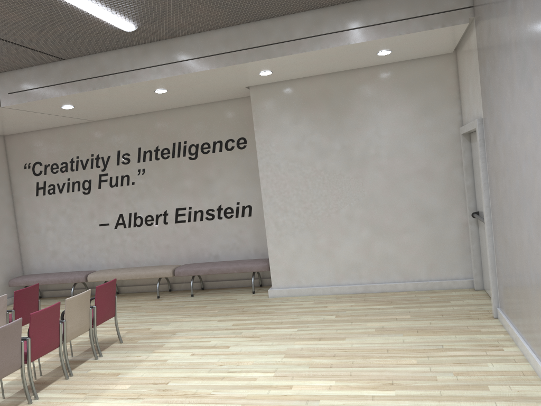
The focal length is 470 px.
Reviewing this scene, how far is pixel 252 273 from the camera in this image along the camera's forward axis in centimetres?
883

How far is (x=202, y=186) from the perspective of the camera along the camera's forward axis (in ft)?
29.3

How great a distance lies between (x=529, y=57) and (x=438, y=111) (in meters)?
3.49

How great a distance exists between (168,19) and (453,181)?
4.61 metres

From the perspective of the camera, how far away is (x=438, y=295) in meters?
6.85

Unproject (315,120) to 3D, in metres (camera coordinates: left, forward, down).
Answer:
(-0.72, 7.46, -1.32)

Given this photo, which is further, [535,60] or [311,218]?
[311,218]

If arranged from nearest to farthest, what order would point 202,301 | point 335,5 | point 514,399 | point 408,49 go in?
1. point 514,399
2. point 335,5
3. point 408,49
4. point 202,301

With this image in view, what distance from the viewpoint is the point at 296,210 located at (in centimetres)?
766

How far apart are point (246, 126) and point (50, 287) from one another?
5.48 m

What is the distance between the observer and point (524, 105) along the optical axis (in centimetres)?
381

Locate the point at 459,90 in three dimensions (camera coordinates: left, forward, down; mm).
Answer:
(-2787, 6913, -1663)

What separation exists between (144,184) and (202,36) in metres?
3.87

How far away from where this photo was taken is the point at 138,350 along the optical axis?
19.5 ft

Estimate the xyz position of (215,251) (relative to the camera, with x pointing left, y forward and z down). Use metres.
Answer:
(1.06, 8.99, 0.92)

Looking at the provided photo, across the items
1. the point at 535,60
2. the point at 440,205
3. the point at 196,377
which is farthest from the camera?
the point at 440,205

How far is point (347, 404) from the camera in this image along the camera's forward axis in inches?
157

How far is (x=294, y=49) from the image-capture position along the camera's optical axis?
593 centimetres

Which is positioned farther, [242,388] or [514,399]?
[242,388]

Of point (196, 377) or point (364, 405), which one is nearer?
point (364, 405)

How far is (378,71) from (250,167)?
2868 millimetres

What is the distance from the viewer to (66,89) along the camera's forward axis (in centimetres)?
678

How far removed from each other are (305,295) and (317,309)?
0.83 meters
